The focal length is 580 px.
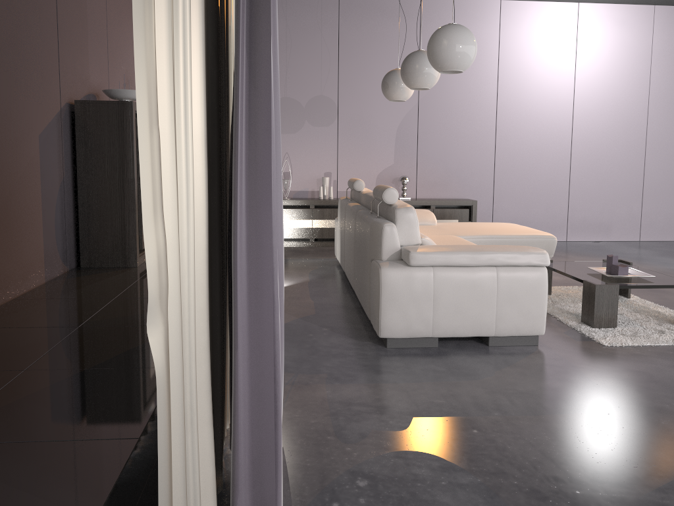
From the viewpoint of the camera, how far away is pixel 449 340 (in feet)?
10.8

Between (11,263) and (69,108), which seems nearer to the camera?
(11,263)

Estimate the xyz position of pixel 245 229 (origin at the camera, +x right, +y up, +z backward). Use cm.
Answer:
(-23, -1, -149)

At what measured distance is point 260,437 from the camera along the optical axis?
1.56 metres

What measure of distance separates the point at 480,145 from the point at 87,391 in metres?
6.32

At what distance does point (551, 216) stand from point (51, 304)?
20.6 ft

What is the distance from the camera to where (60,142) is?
357 centimetres

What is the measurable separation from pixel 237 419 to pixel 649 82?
767 centimetres

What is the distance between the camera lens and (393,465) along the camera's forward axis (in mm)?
1938

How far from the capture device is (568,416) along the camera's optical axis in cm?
233

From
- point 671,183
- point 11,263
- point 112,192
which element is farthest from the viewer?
point 671,183

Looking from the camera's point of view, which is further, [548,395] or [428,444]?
[548,395]

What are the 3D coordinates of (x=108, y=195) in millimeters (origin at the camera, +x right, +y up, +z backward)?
(-1479, 186, -3771)

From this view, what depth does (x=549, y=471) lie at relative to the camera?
6.27ft

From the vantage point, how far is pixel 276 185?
166 centimetres

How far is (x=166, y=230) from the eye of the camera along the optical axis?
3.61ft

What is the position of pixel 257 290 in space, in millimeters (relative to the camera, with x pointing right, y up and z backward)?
(-204, -170, -1501)

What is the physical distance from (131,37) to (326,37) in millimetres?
2591

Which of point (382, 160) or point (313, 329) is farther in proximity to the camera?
point (382, 160)

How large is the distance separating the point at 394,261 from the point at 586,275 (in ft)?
4.80

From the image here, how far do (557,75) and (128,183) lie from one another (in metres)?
5.69

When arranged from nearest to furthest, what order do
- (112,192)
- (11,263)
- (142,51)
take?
(142,51) < (11,263) < (112,192)

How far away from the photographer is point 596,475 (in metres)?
1.89
